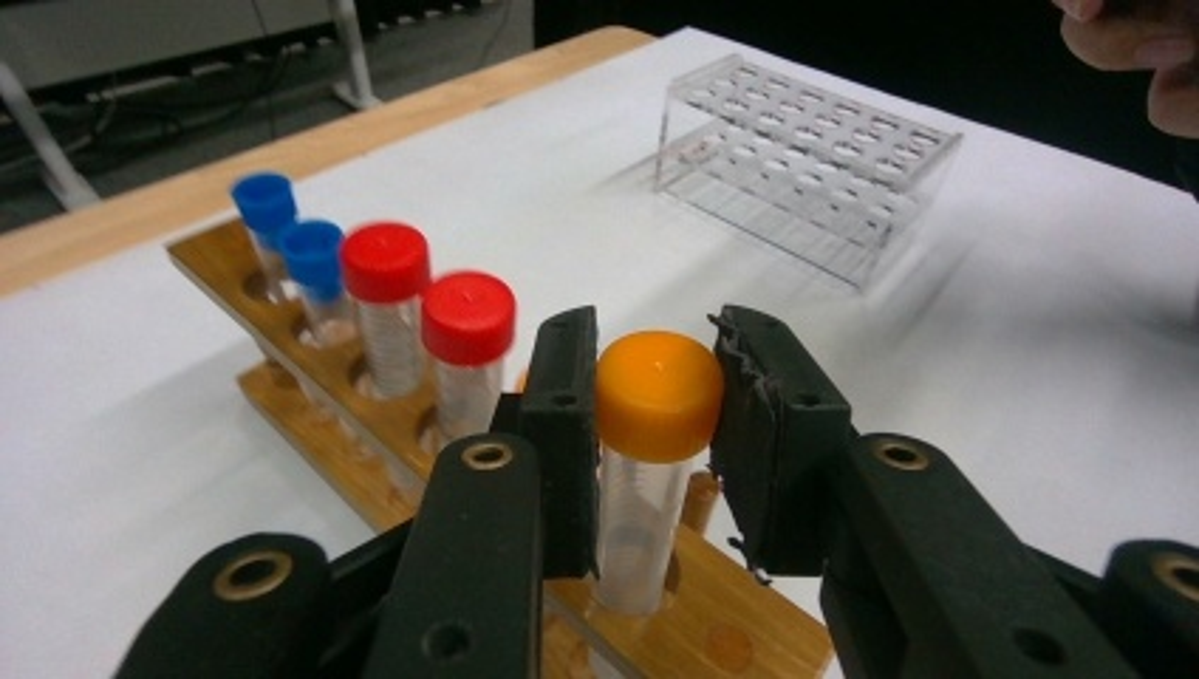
Calling sorted(objects, key=lambda o: o.y) on pixel coordinates with y pointing down, which is last, the red cap at (385, 247) or the orange-capped tube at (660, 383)?
the orange-capped tube

If you removed whichever of the orange-capped tube or the red cap at (385, 247) is further left in the image, which would remain?
the orange-capped tube

Does nudging the red cap at (385, 247) toward the right edge of the picture mean closing in on the orange-capped tube sideways?
yes

